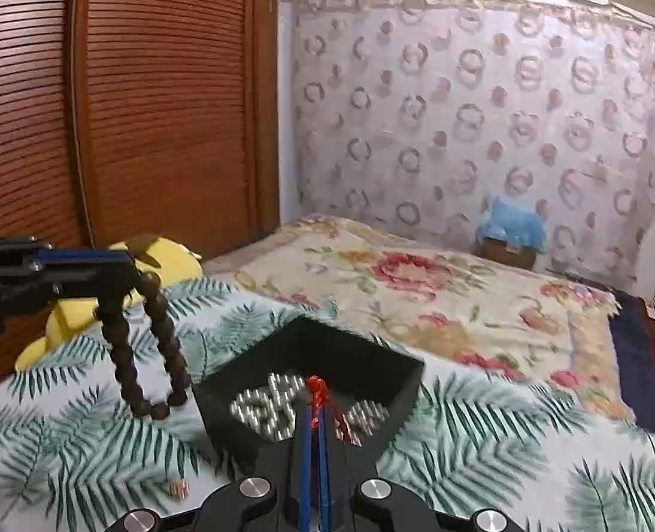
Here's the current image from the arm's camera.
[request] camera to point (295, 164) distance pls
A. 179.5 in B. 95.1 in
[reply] B
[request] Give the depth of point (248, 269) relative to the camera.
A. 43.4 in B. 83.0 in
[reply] A
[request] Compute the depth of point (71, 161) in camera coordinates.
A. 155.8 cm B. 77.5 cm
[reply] B
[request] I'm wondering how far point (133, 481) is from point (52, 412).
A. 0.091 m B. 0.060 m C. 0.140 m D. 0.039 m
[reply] C
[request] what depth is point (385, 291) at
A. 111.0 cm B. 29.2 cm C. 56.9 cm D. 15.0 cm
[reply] A
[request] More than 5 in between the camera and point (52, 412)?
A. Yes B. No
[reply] A
